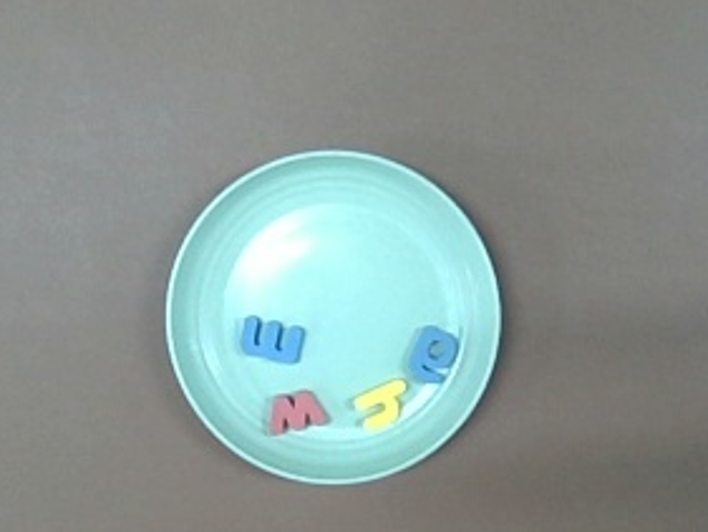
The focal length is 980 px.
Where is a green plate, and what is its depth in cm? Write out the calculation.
Pixel: (331, 202)
Edge pixels: (165, 318), (502, 318)
Apparent size = 502 - 165 = 337 px
True size ≈ 20.2 cm
Distance = focal length × true size / apparent size = 980 × 20.2 / 337 = 58.7 cm
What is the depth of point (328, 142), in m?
0.591
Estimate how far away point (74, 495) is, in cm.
63.1
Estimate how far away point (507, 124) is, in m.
0.586
